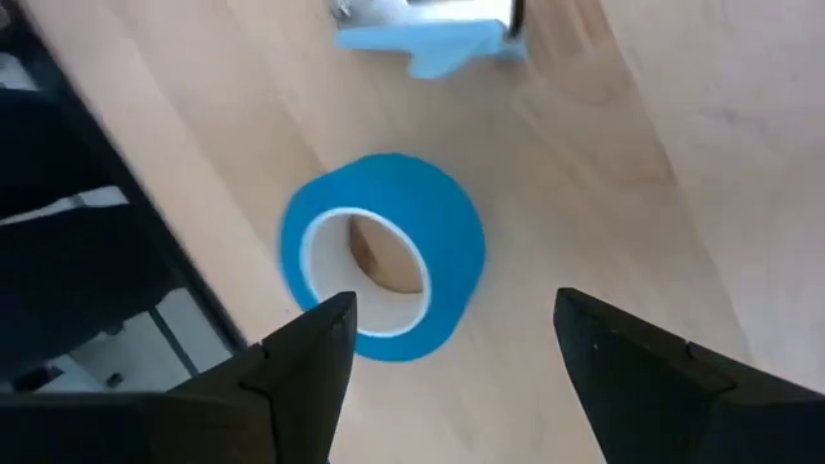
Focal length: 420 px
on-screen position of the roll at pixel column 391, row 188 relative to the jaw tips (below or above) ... above
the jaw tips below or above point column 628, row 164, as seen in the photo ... below
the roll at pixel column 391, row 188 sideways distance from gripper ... 1.7 centimeters left
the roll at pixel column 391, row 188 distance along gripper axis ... 1.5 centimeters
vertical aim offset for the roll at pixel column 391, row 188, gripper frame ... 2.8 centimeters up
